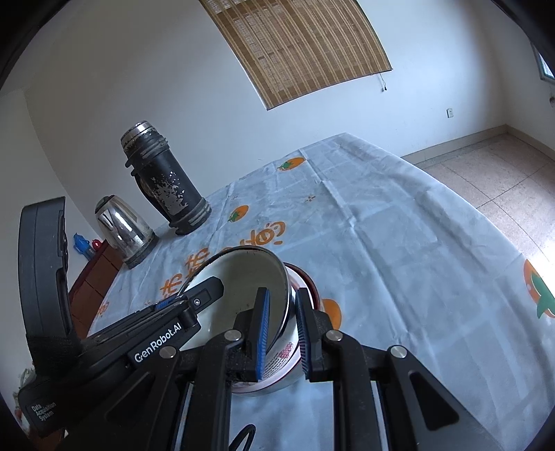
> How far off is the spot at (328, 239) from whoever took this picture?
About 288 millimeters
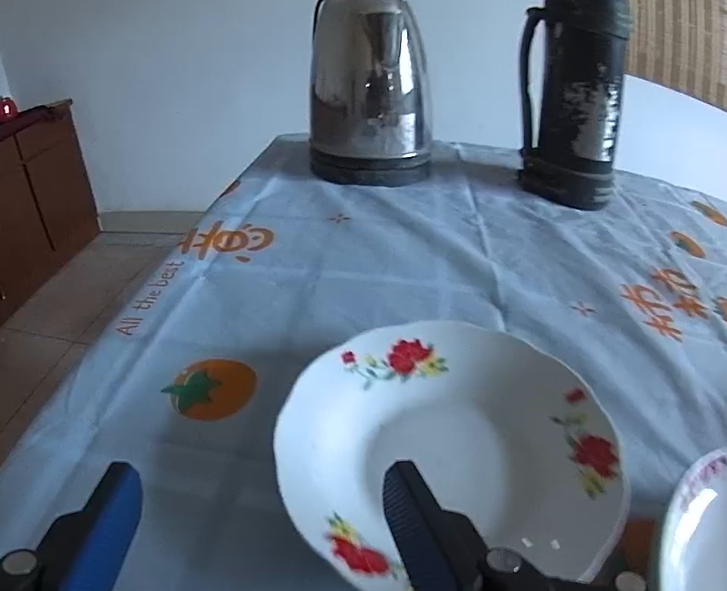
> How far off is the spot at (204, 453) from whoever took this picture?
About 227 millimeters
